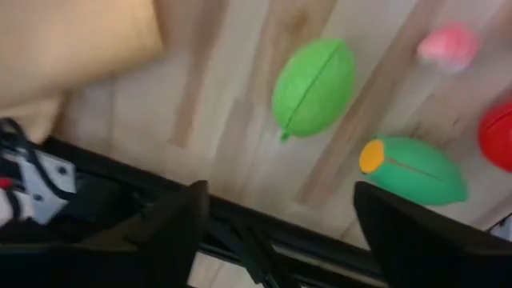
the red tomato at (498,137) horizontal side vs hand = right
forward reach from the jaw tips to the red tomato at (498,137) (cm) = 8.4
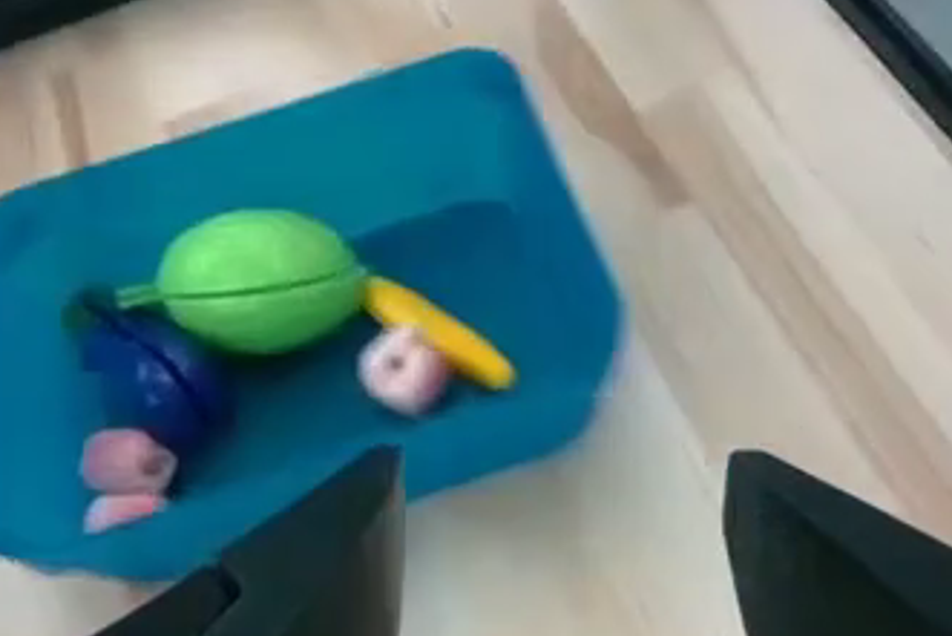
the purple eggplant at (153,384) horizontal side vs hand = left
forward reach from the jaw tips to the purple eggplant at (153,384) (cm) = 19.0
